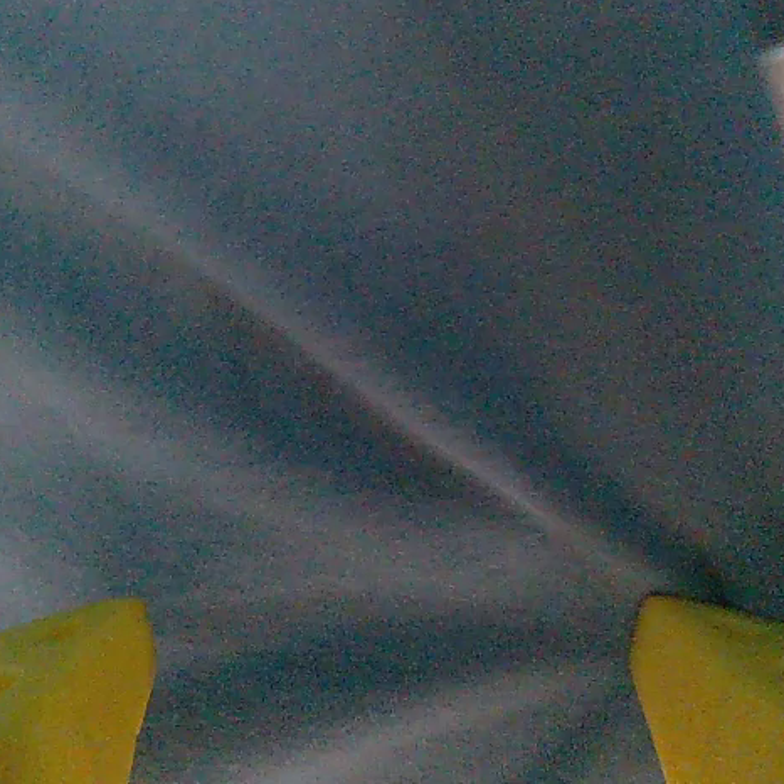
[request] How far forward is the grey fabric seen at (360, 451), measured from the fingertips along where the gripper points, in cm? No need to be exact.
[reply] 1
[request] Please tell me if, in the camera image, the end effector must shift up or down to be aimed at the grey fabric seen at (360, 451).
[reply] up
